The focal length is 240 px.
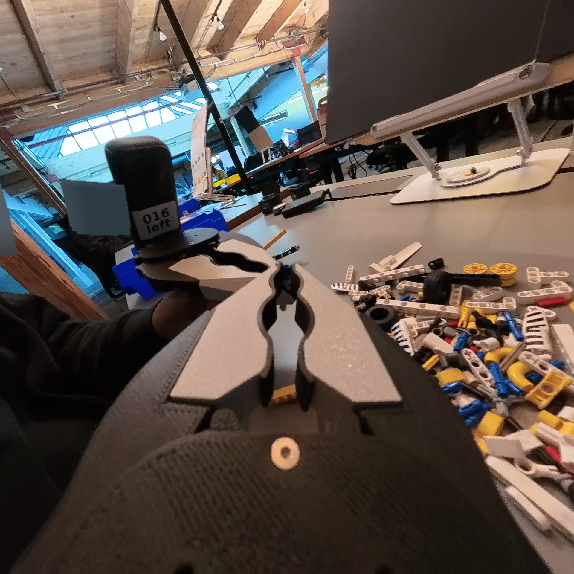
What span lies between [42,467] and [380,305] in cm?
30.4

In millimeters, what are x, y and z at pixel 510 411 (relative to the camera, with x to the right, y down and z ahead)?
(132, 73, 142)

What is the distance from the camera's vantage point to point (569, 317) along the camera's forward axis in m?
0.172

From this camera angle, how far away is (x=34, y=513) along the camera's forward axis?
156 millimetres

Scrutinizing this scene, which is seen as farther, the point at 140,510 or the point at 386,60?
the point at 386,60

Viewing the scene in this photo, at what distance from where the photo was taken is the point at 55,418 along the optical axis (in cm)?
22.8

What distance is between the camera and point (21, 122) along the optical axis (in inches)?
165.35

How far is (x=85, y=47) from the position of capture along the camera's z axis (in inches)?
153.45

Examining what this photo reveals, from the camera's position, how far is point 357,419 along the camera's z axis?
5.9 centimetres

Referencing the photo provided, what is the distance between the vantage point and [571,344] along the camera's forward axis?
152 mm

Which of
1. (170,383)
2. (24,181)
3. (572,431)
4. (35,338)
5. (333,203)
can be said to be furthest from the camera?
(24,181)

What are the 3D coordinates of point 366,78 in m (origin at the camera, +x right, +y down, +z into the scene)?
(0.138, -0.363, 0.419)

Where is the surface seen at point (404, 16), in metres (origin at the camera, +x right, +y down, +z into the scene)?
(0.172, -0.397, 0.353)

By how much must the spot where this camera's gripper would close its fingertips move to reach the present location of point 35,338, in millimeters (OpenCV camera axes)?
(-274, 71, 110)

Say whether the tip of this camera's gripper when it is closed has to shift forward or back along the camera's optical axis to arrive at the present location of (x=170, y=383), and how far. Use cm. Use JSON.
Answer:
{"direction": "back", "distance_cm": 8.5}

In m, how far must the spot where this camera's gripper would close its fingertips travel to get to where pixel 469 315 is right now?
0.160

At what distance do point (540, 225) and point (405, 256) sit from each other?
0.136m

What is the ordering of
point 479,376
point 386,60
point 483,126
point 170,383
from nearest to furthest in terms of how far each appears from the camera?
point 170,383
point 479,376
point 386,60
point 483,126

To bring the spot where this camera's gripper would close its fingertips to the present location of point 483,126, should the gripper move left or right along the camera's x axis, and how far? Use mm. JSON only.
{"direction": "right", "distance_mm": 2239}

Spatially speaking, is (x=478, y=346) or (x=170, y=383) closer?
(x=170, y=383)

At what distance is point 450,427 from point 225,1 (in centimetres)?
677.7

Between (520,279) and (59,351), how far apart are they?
0.496 metres

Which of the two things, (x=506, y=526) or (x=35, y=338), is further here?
(x=35, y=338)

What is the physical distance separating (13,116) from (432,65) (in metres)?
6.685

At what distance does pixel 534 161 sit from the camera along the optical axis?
384 mm

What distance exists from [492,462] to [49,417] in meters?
0.344

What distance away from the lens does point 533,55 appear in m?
0.258
